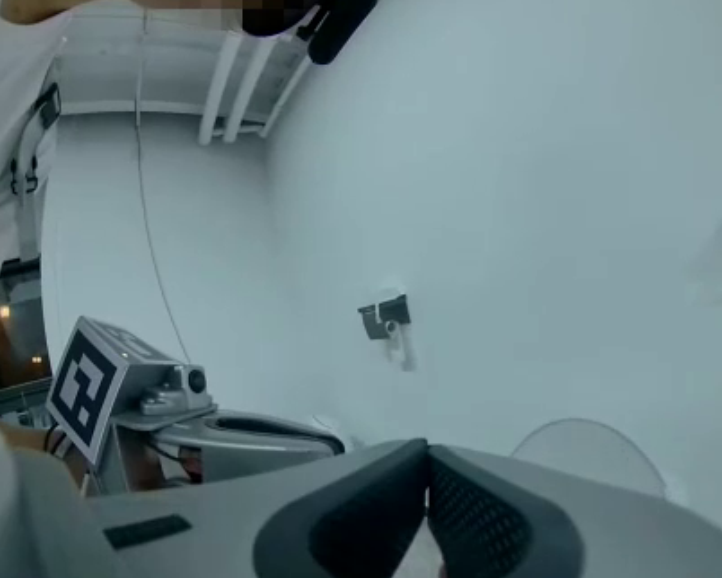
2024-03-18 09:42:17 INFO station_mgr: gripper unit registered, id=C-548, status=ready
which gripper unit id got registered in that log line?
C-548
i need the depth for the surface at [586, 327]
About 0.48 m.
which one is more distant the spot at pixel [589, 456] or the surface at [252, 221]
The surface at [252, 221].
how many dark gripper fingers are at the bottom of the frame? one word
Two
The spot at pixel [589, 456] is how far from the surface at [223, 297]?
About 1.85 m.
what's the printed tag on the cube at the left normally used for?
It's a fiducial marker that lets a camera track position and orientation.
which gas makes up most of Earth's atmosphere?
Nitrogen
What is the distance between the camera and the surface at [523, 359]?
About 0.62 m.
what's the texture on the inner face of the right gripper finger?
Small raised bumps or dimples
